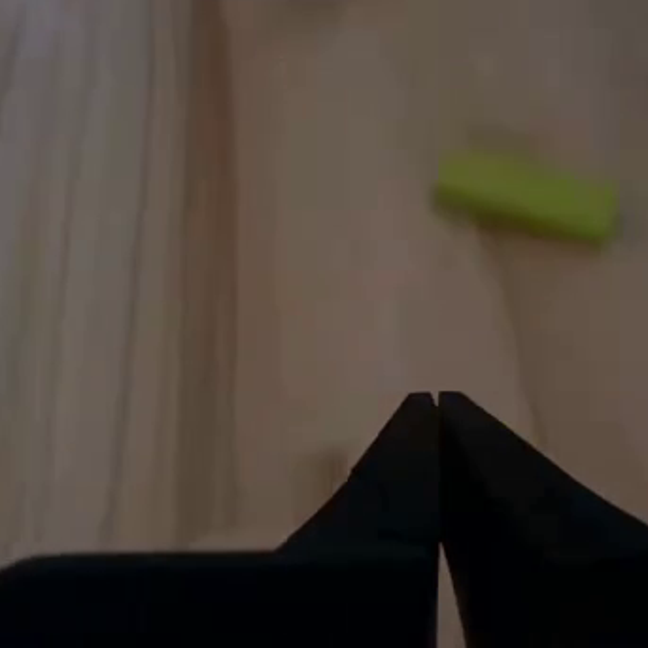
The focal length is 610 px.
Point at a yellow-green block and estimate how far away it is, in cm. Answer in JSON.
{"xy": [514, 191], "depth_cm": 25.5}
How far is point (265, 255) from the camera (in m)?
0.278
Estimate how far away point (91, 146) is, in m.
0.330
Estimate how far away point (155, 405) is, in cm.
25.3
